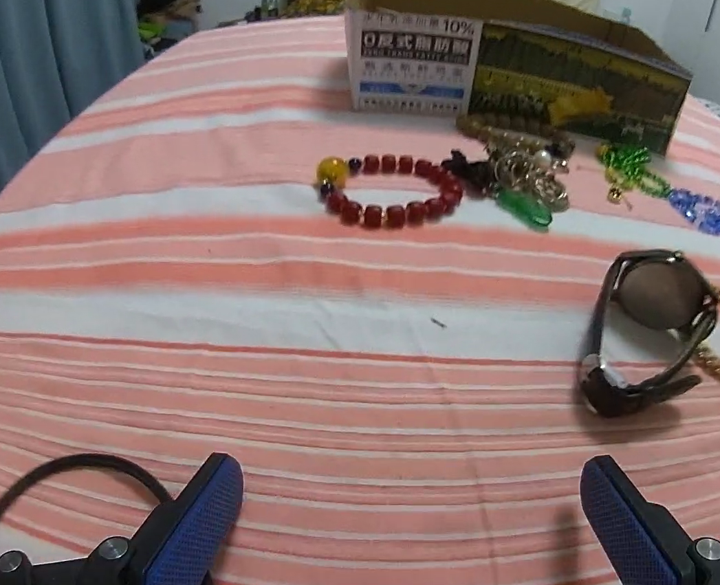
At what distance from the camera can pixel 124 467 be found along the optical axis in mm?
114

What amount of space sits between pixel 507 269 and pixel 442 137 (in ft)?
0.436

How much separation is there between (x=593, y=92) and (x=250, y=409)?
12.46 inches

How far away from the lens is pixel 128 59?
1462mm

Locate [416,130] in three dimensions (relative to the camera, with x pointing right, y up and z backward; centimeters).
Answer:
(3.6, 11.3, -27.8)

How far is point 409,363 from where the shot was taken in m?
0.144

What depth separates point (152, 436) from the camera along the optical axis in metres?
0.124

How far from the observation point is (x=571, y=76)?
0.852ft

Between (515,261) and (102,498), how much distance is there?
19.0 centimetres

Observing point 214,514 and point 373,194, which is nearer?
point 214,514

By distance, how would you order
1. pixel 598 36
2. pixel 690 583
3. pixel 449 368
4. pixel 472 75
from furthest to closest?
1. pixel 598 36
2. pixel 472 75
3. pixel 449 368
4. pixel 690 583

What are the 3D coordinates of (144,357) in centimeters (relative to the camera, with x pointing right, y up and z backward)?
(-8.3, -2.2, -14.6)

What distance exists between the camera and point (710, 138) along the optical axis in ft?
1.186

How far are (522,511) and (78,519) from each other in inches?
5.56

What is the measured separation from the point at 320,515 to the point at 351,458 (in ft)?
0.066

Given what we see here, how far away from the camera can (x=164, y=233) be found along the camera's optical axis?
19.8cm

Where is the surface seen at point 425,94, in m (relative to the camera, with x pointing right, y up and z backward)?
(0.044, 0.148, -0.289)

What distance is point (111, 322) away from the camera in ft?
0.519

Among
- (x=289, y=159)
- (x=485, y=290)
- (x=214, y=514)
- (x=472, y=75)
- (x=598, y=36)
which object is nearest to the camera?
(x=214, y=514)

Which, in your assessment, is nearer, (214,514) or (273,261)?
(214,514)

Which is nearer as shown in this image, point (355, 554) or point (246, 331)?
point (355, 554)

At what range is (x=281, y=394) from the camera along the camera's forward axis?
0.446 ft

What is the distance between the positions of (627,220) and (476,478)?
18.8 centimetres
